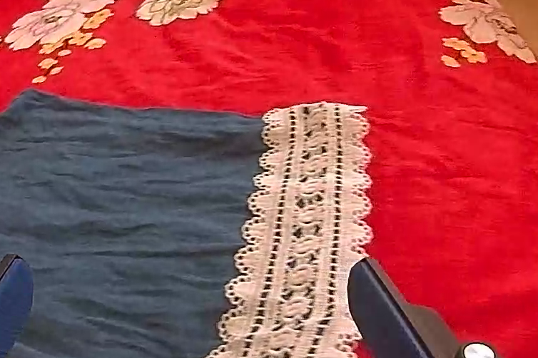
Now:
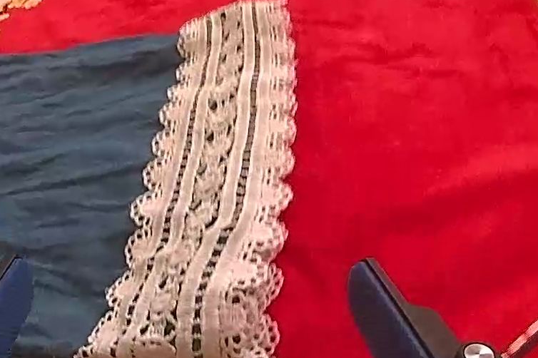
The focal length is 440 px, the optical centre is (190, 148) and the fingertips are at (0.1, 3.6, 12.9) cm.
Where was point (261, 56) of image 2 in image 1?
[343, 161]
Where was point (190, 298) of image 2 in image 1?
out of view
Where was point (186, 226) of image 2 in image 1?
[281, 313]
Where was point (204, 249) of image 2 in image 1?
[305, 337]
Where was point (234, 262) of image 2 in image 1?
[329, 350]
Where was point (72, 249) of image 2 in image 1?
[167, 319]
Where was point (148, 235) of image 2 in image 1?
[242, 315]
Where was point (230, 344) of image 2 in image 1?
out of view
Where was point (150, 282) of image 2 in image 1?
out of view
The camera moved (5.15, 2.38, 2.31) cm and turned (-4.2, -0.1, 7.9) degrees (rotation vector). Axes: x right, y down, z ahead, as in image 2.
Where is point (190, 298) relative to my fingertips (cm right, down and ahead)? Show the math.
In image 1: out of view, so can't triangulate
Depth by eye ≈ 13.0 cm
Right of the camera ≈ 0.0 cm
Down from the camera ≈ 4.6 cm
Offset = (right, down, depth) − fingertips = (0.0, 4.6, 13.0) − (0.1, 3.6, 12.9) = (-0.1, 1.0, 0.1) cm
Between the fingers? yes
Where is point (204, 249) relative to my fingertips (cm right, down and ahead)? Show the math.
In image 1: (305, 337)
Lens distortion: too large to triangulate
Depth by eye ≈ 14.4 cm
Right of the camera = (x − centre x) × depth ÷ focal length = (204 − 190) × 14.4 ÷ 440 = 0.5 cm
Down from the camera = (y − centre y) × depth ÷ focal length = (249 − 148) × 14.4 ÷ 440 = 3.3 cm
Offset = (right, down, depth) − fingertips = (0.5, 3.3, 14.4) − (0.1, 3.6, 12.9) = (0.4, -0.3, 1.5) cm
Between the fingers? maybe
